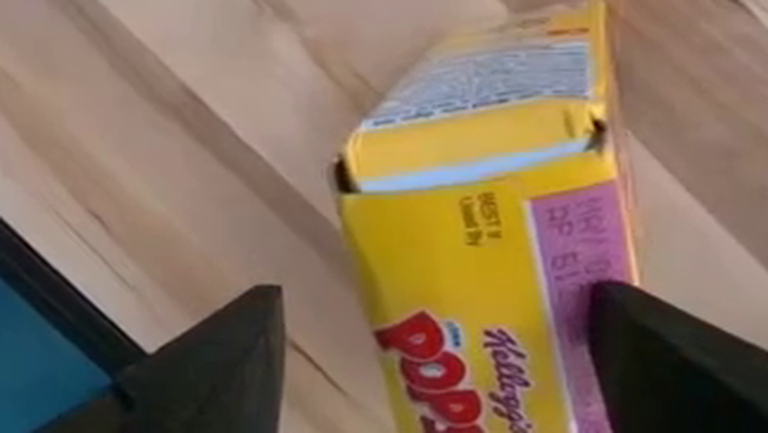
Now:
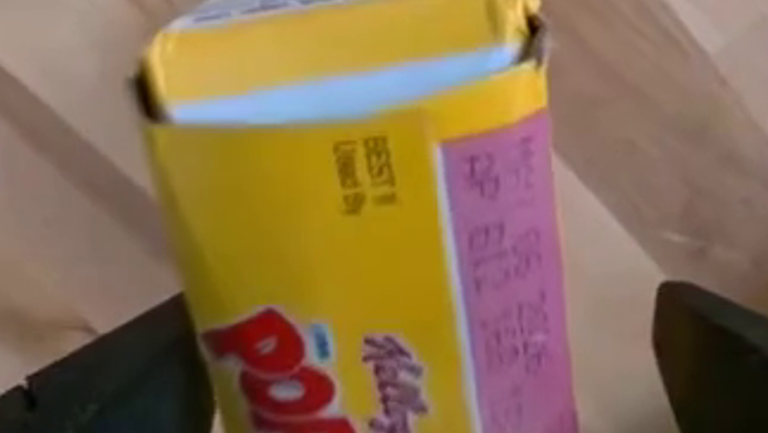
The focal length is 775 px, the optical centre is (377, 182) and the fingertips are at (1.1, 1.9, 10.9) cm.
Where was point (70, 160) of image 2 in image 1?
[281, 204]
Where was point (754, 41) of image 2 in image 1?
out of view
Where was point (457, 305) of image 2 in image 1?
[546, 307]
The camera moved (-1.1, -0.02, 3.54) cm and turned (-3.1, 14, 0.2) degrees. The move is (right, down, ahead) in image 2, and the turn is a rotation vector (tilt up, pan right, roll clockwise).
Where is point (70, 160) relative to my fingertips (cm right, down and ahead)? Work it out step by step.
In image 1: (281, 204)
Lens distortion: small
With the camera's turn undone = (281, 204) rotated by (3.1, -14, -0.2) degrees = (79, 163)
Disparity in x = 79 - 70 = 9 px, too small to triangulate
Estimated depth ≈ 20.7 cm
Right of the camera = (x - centre x) · depth / focal length = (70 - 377) · 20.7 / 775 = -8.2 cm
Down from the camera = (y - centre y) · depth / focal length = (160 - 182) · 20.7 / 775 = -0.6 cm
From the fingertips = (right, down, depth) - fingertips = (-8.2, -0.6, 20.7) - (1.1, 1.9, 10.9) = (-9.3, -2.5, 9.8) cm
Between the fingers? no
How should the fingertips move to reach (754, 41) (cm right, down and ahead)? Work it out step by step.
In image 1: out of view, so can't triangulate
Estimated depth ≈ 19.3 cm
Right of the camera = (x - centre x) · depth / focal length = (754 - 377) · 19.3 / 775 = 9.4 cm
Down from the camera = (y - centre y) · depth / focal length = (41 - 182) · 19.3 / 775 = -3.5 cm
From the fingertips = (right, down, depth) - fingertips = (9.4, -3.5, 19.3) - (1.1, 1.9, 10.9) = (8.3, -5.4, 8.4) cm
Between the fingers? no
